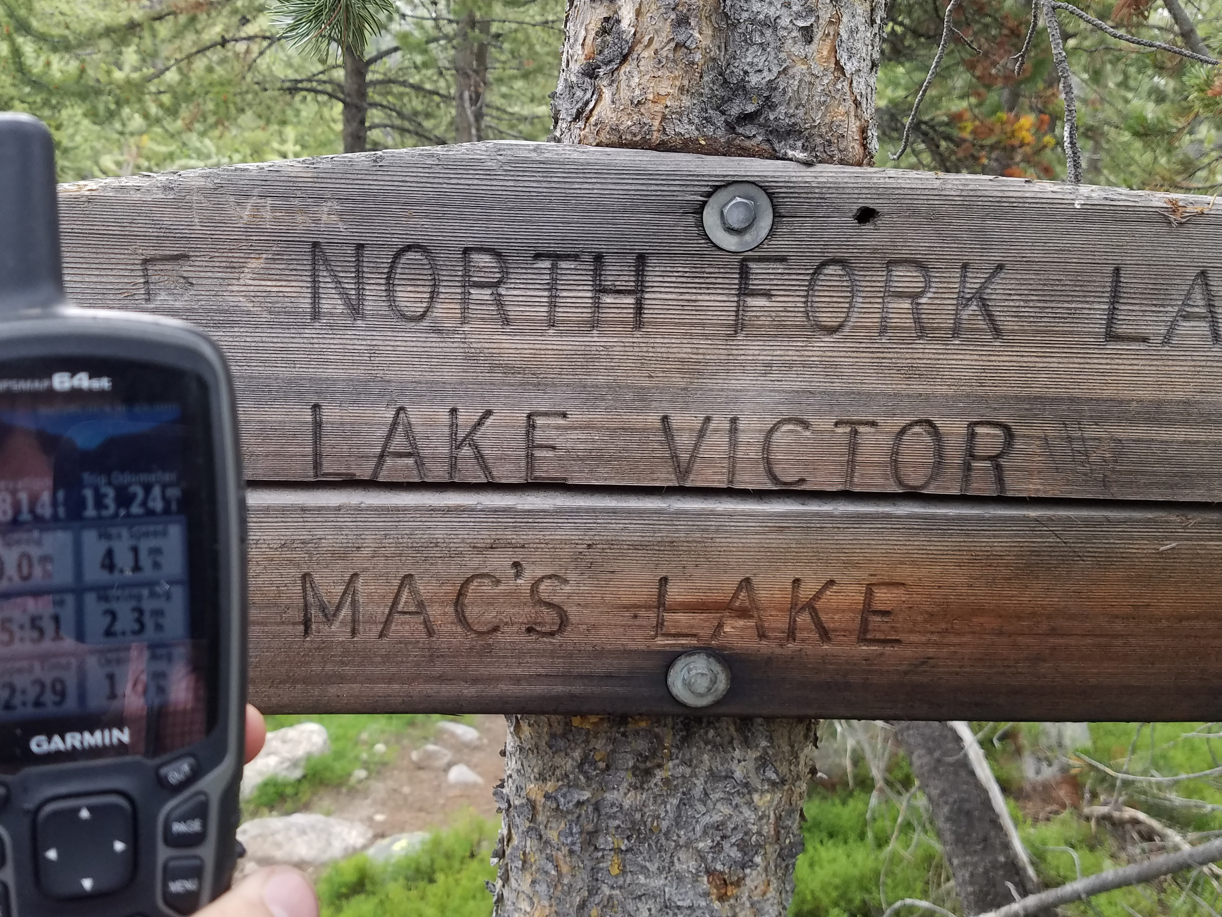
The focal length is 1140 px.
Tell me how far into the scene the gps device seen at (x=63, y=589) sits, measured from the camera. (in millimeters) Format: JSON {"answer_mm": 208}
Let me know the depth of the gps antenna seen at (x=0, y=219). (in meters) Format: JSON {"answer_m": 0.197}
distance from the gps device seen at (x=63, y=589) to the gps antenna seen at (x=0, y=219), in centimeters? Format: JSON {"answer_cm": 6.7}
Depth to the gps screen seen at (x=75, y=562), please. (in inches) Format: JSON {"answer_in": 8.2}
